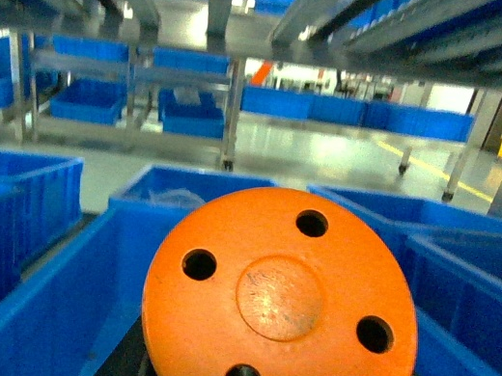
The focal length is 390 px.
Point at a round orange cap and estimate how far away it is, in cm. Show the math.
Position in the image: (280, 315)
Endpoints: (143, 318), (414, 318)
Apparent size = 414 − 143 = 271 px
True size ≈ 4.6 cm
Depth = focal length × true size ÷ apparent size = 390 × 4.6 ÷ 271 = 6.6 cm
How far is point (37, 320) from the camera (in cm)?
28.4
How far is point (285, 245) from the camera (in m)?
0.07
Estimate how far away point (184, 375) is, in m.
0.06
